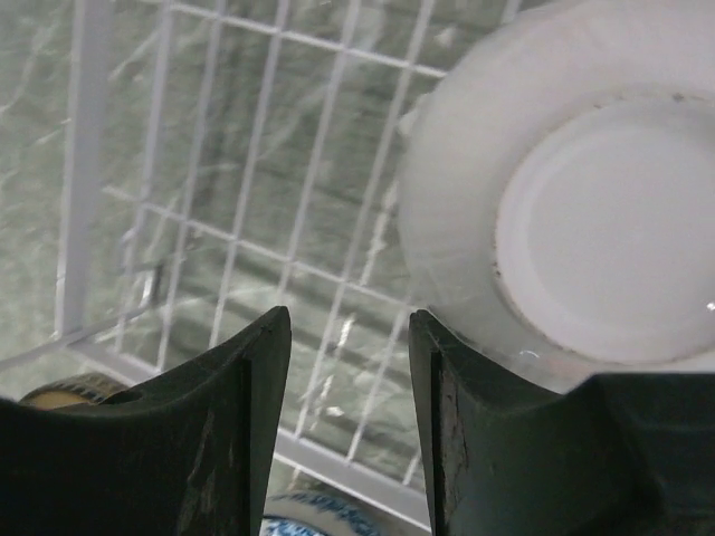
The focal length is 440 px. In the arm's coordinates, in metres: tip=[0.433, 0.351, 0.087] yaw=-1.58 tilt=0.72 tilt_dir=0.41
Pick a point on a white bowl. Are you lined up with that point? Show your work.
White bowl: at (331, 516)
Going straight down, the gripper lands at: (409, 266)
Gap right in the picture ≈ -0.024 m
Gap up in the picture ≈ -0.117 m
Picture right, in the arm's axes = (cos(yaw), sin(yaw)) = (cos(-1.58), sin(-1.58)) = (-0.009, -1.000)
Picture up, in the arm's axes = (-sin(yaw), cos(yaw)) = (1.000, -0.009)
Move = gap right × picture right + gap up × picture up = -0.024 × (-0.009, -1.000) + (-0.117) × (1.000, -0.009) = (-0.117, 0.025) m
New position = tip + move = (0.433, 0.351) + (-0.117, 0.025) = (0.316, 0.376) m
Distance to move = √((-0.117)² + 0.025²) = 0.120 m
Lined up (within 0.02 m)? 0.120 ≥ 0.02, so no
